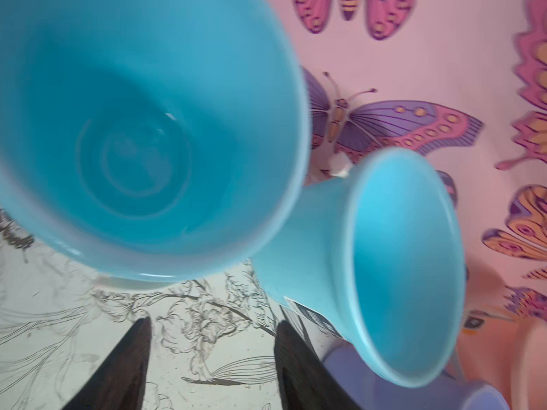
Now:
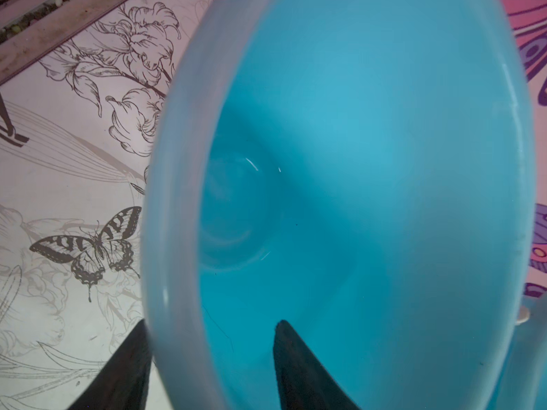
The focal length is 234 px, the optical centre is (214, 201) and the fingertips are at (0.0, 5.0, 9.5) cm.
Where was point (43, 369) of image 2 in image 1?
out of view
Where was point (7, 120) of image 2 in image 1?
out of view
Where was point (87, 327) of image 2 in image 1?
[28, 285]
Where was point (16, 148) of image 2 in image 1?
out of view
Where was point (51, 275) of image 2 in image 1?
out of view
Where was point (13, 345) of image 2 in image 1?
out of view
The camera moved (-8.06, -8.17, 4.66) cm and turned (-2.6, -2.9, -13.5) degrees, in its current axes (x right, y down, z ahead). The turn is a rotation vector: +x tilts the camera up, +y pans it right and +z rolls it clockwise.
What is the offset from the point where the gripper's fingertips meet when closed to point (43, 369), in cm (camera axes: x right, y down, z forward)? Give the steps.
In image 1: out of view, so can't triangulate
Depth ≈ 20.0 cm
Right of the camera ≈ -14.6 cm
Down from the camera ≈ 13.6 cm
From the fingertips = (right, down, depth) - fingertips = (-14.6, 13.6, 20.0) - (0.0, 5.0, 9.5) = (-14.6, 8.6, 10.5) cm
If I closed now, would that point be between the fingertips? no
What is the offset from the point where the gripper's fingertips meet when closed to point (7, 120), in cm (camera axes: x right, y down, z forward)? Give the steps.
In image 1: out of view, so can't triangulate
Depth ≈ 18.4 cm
Right of the camera ≈ -16.2 cm
Down from the camera ≈ -5.9 cm
From the fingertips = (right, down, depth) - fingertips = (-16.2, -5.9, 18.4) - (0.0, 5.0, 9.5) = (-16.2, -10.9, 8.9) cm
If I closed now, would that point be between the fingertips? no
